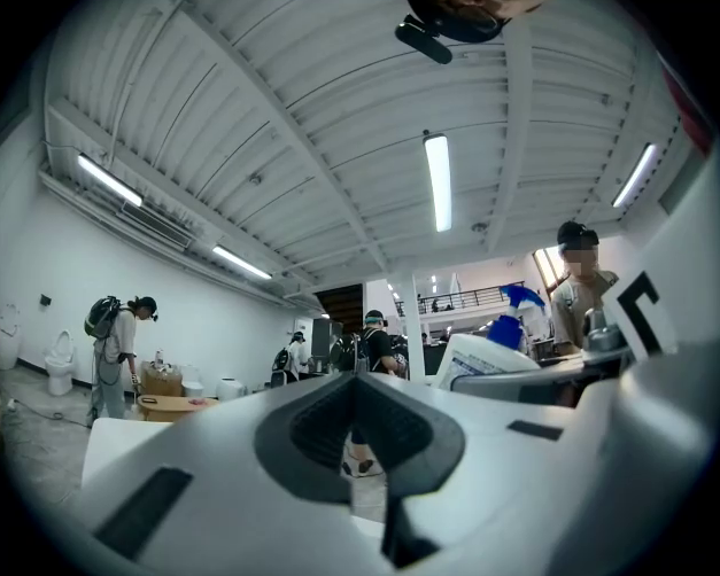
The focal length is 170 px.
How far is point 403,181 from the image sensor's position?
172.7 cm

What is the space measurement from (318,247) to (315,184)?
1221mm

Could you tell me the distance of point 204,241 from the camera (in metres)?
2.335

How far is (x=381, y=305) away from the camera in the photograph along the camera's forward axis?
4.294 meters

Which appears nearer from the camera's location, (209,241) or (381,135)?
(381,135)

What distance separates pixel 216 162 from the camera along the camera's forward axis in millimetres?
1271

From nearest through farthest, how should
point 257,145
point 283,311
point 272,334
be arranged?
point 257,145 < point 272,334 < point 283,311

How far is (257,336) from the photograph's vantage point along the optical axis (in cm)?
381.8

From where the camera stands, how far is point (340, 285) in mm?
3681

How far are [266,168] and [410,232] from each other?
6.687 feet

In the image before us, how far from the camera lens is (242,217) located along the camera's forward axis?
2.072 m

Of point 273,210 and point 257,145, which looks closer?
point 257,145

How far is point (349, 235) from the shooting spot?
8.521ft

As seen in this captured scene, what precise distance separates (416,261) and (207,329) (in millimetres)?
4294

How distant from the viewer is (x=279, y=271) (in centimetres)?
304.4

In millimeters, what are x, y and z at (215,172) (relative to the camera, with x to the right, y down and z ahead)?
(-1609, -1300, 1375)

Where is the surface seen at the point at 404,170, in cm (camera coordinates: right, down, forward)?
(47.4, -123.6, 159.3)

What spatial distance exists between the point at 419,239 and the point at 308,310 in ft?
12.583

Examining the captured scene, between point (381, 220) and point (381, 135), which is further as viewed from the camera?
point (381, 220)

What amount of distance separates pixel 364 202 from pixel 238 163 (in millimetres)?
1500

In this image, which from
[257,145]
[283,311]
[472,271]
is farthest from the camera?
[472,271]

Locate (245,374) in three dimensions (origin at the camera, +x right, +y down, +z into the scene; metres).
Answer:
(-2.614, 1.991, 3.280)

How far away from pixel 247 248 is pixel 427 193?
2714mm
